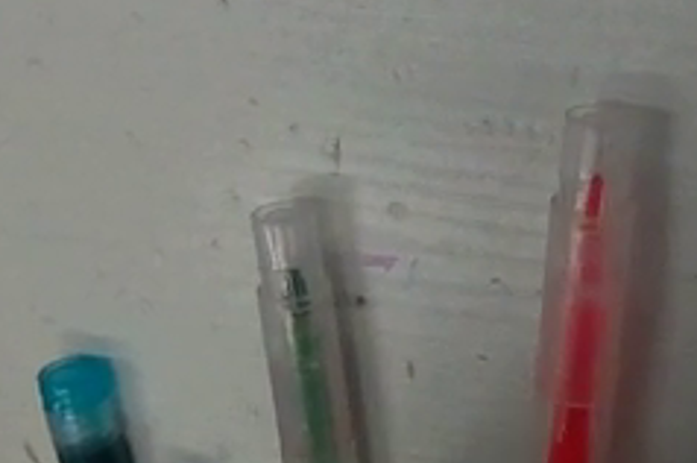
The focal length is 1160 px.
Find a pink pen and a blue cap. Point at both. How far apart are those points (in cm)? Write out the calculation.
Pink pen: at (590, 232), depth ≈ 13.0 cm
Blue cap: at (74, 385), depth ≈ 16.6 cm
Difference across the image ≈ 7.5 cm
Depth difference = 16.6 − 13.0 = 3.6 cm
Total distance = √(difference across the image² + depth difference²) = √(7.5² + 3.6²) = 8.3 cm
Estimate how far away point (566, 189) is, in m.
0.129
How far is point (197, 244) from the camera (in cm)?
15.3
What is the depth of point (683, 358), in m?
0.134
